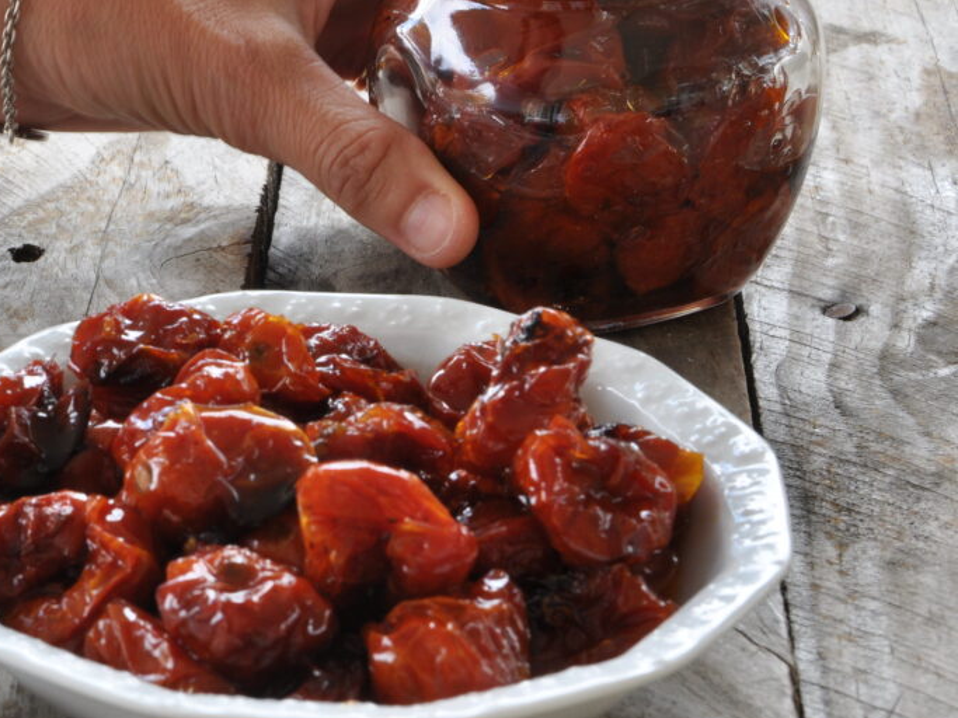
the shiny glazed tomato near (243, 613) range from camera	40.7 centimeters.
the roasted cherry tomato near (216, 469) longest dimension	3.5 centimeters.
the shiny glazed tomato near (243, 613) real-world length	3.1 centimeters.
